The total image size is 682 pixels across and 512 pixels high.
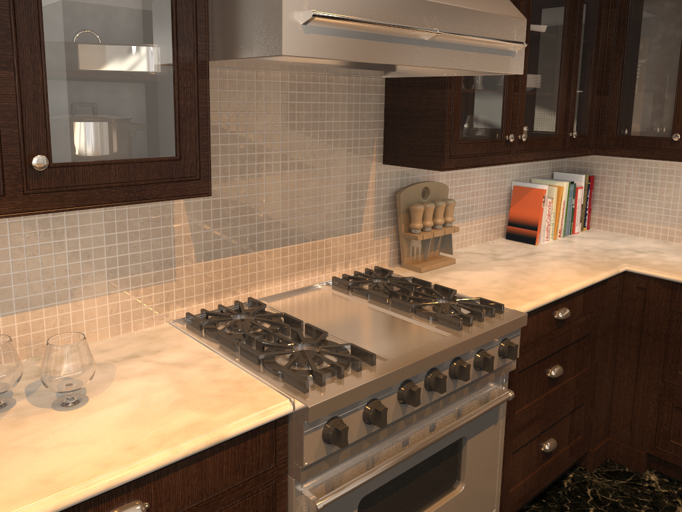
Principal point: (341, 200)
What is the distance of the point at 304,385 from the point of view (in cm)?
136

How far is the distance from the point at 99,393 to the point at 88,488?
1.13 feet

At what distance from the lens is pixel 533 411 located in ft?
7.11

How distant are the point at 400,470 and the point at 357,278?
71cm

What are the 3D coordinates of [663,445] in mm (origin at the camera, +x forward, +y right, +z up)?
(2508, 1373, -1042)

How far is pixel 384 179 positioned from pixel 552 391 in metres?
1.04

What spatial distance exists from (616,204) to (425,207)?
1384mm

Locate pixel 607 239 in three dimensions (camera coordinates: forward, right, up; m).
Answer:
(2.99, 1.36, -0.20)

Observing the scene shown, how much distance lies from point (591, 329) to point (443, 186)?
844 millimetres

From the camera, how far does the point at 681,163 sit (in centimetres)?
290

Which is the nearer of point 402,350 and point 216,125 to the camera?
point 402,350

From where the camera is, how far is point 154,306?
175 centimetres

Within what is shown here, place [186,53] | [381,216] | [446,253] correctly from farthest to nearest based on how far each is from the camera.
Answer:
[446,253] > [381,216] > [186,53]

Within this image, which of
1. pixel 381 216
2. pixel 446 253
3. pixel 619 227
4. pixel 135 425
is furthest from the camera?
pixel 619 227

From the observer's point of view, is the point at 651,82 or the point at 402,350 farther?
the point at 651,82

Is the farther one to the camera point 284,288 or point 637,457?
point 637,457

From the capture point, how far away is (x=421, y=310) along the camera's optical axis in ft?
6.20

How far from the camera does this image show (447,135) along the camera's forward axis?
2099mm

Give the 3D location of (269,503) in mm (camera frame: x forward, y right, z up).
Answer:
(1351, -165, -696)

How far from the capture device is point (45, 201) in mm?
1226

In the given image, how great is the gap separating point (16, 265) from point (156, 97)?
0.57 m

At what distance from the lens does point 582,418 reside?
2491 millimetres

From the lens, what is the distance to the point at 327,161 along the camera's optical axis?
213 cm
